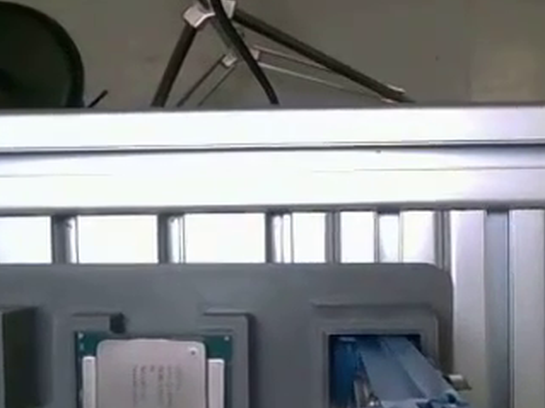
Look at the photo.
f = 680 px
From the surface at column 238, row 330, how far is the surface at column 105, row 244? Tell me briefly. -> approx 6.1 cm
camera to the surface at column 105, row 244 distance pls
Tell me briefly. -> The surface at column 105, row 244 sits about 25.4 cm away.
Tell me how far into the scene the surface at column 533, row 396 sits, measured from the camera. Tell me briefly. -> Maybe 23.4 cm.
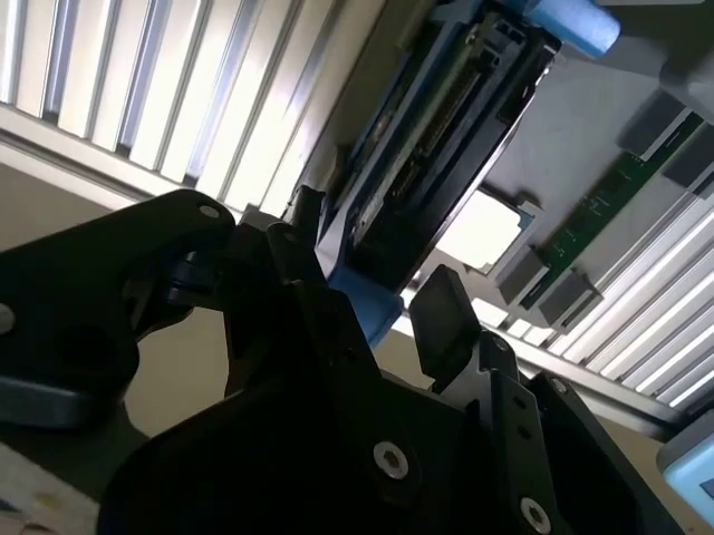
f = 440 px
From the surface at column 153, row 206, how far is the surface at column 196, row 61? Tell me briefly. -> approx 16.9 cm
camera to the surface at column 153, row 206 distance pls
Tell me briefly. -> The surface at column 153, row 206 sits about 9.7 cm away.
Tell me how far into the scene the surface at column 223, row 129 sits, measured from the camera. Tell me briefly. -> Maybe 25.0 cm.
